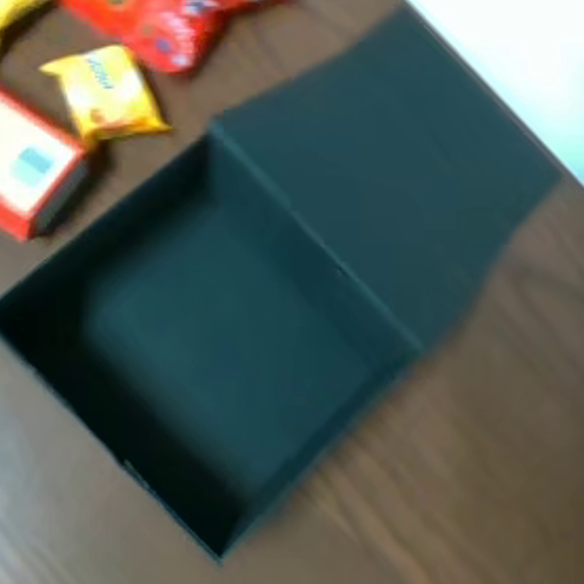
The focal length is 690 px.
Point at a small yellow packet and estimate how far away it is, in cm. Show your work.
Location: (106, 91)
Endpoints: (83, 55), (124, 135)
Size in pixels = sqrt((124 - 83)**2 + (135 - 55)**2) = 90 px
True size ~ 6.4 cm
Depth = focal length * true size / size in pixels = 690 * 6.4 / 90 = 49.1 cm
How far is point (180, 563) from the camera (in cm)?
45.7
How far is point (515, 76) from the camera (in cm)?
57.1
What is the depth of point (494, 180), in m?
0.563
